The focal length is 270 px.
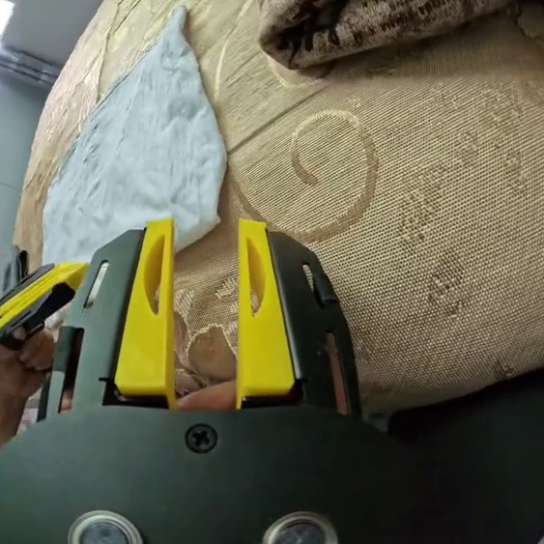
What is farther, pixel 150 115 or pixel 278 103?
pixel 150 115

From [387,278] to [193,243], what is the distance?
0.197m

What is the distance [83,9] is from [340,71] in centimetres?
294.0

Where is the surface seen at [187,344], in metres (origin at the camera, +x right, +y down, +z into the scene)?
(-0.087, 0.079, 0.276)

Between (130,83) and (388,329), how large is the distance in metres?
0.609

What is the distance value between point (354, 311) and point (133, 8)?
1.135 meters

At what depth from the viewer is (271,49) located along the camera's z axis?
210 mm

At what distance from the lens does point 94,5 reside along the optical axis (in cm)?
126.2

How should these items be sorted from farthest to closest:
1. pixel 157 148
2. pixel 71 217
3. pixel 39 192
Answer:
pixel 39 192
pixel 71 217
pixel 157 148

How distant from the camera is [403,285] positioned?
170mm

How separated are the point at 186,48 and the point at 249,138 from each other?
0.241 metres

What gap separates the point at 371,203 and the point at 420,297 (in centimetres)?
7.1

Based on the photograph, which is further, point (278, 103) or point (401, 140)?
point (278, 103)

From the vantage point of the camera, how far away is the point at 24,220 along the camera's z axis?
1.032 metres

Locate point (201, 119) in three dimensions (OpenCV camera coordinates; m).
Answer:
(-0.079, -0.183, 0.283)

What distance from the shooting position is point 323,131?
21.0 cm

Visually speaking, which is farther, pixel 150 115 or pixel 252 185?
pixel 150 115

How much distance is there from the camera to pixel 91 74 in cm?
68.3

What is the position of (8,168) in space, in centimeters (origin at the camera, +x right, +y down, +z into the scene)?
(-247.5, -93.1, 160.7)

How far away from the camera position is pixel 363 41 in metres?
0.158

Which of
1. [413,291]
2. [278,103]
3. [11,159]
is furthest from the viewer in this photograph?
[11,159]

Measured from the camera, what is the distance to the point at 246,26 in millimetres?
272

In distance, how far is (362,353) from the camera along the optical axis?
0.188m
